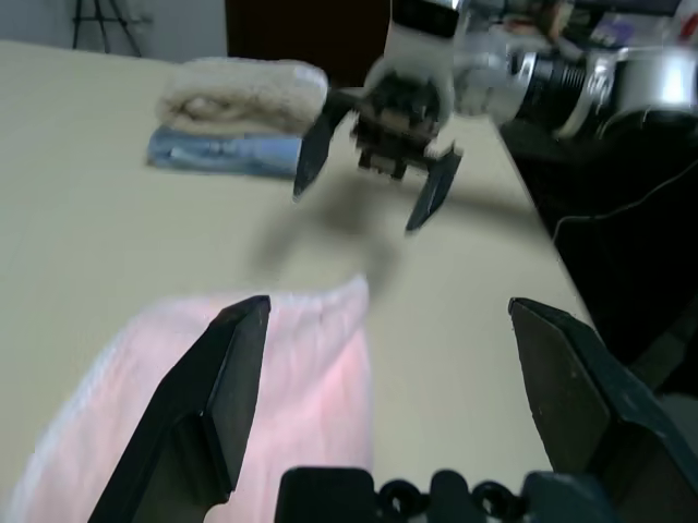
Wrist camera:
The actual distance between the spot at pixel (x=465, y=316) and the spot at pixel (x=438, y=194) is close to 10 cm.
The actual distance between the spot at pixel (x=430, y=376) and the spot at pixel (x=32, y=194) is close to 38 cm.
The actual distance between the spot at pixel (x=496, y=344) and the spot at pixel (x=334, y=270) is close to 14 cm.
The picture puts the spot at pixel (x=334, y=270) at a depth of 36 cm.
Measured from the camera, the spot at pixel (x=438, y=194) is 29 cm away.
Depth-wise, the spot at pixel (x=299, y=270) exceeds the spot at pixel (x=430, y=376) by 6 cm.
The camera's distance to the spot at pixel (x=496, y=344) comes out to 32 cm.
